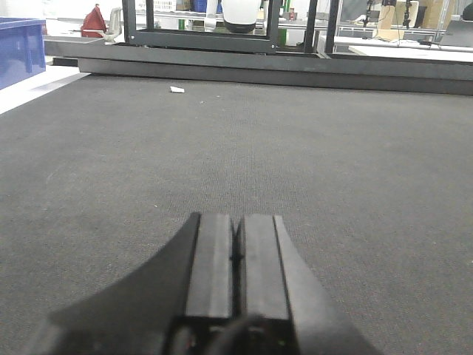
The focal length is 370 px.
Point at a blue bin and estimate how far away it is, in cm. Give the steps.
Position in the image: (18, 48)
Edges: (22, 18), (22, 80)
Size in the image = 80 - 18 = 62 px
Real size ~ 14.4 cm
Depth = focal length * real size / size in the image = 370 * 14.4 / 62 = 85.9 cm
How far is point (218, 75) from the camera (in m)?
1.018
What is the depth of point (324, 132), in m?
0.660
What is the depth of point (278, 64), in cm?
100.2
